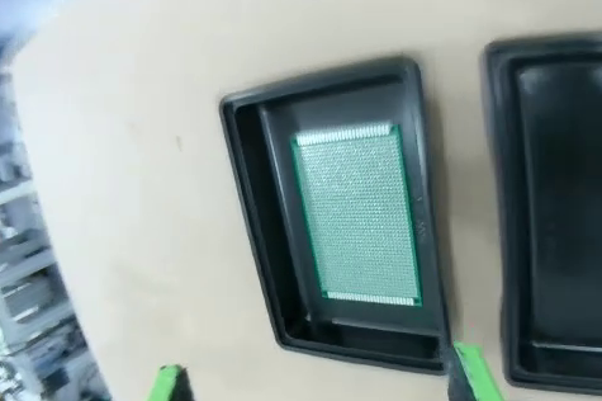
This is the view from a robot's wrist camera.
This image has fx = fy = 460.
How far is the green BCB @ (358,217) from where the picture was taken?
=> 300 mm.
